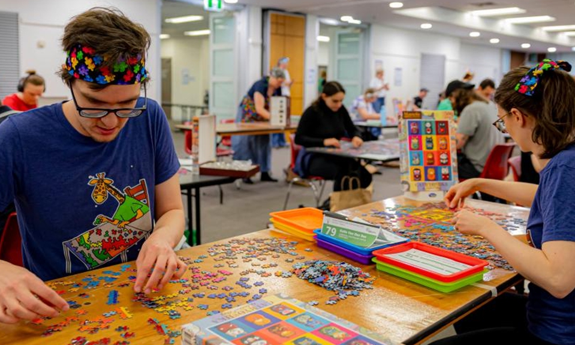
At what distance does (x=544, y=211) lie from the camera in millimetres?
1636

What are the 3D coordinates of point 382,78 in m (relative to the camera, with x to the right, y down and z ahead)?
(2.47, -2.45, 14.08)

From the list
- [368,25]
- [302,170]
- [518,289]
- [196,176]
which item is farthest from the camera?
[368,25]

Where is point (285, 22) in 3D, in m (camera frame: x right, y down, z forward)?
(-0.05, -3.32, 11.86)

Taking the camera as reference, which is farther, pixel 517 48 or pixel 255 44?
pixel 517 48

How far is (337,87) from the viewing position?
19.2ft

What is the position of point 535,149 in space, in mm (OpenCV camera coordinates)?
(807, -77, 1774)

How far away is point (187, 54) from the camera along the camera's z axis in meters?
19.8

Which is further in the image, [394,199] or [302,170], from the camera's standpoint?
[302,170]

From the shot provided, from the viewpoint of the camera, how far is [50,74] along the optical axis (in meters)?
8.43

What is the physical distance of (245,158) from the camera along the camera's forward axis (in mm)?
7852

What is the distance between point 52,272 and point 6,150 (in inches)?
16.0

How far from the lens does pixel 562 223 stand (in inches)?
60.3

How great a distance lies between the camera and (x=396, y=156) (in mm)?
4875

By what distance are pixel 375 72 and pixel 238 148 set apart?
7.59m

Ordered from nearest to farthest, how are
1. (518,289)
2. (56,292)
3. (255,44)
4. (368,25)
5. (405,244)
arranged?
(56,292) → (405,244) → (518,289) → (255,44) → (368,25)

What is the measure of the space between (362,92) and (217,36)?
4491 mm

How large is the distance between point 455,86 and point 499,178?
1348 millimetres

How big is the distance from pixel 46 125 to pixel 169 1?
31.8 ft

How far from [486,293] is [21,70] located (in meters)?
8.23

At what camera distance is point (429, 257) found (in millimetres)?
1819

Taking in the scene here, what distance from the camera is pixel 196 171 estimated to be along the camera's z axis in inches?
150

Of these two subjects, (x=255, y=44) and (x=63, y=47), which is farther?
(x=255, y=44)
